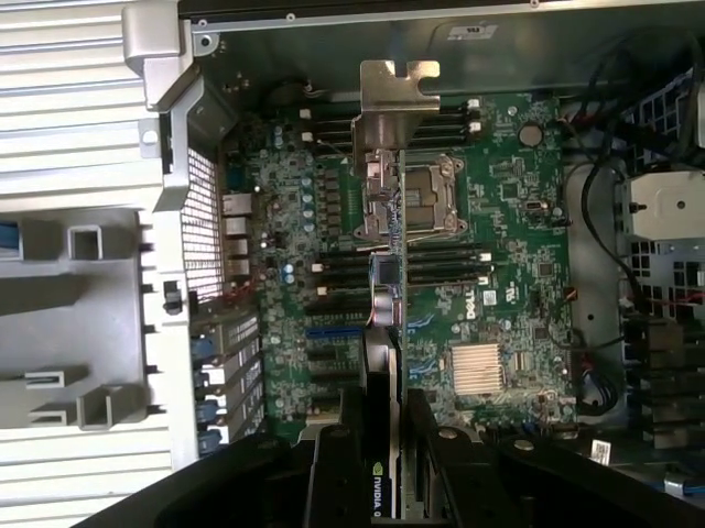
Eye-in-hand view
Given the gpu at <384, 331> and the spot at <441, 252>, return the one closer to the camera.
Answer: The gpu at <384, 331> is closest.
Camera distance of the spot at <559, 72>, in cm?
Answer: Looks like 36 cm.
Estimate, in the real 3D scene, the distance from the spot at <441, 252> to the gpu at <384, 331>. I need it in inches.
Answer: That's roughly 9 in.
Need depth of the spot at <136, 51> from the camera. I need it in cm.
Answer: It's about 25 cm away.
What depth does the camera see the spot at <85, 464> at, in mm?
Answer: Estimated at 423 mm.
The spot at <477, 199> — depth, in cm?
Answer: The spot at <477, 199> sits about 39 cm away.
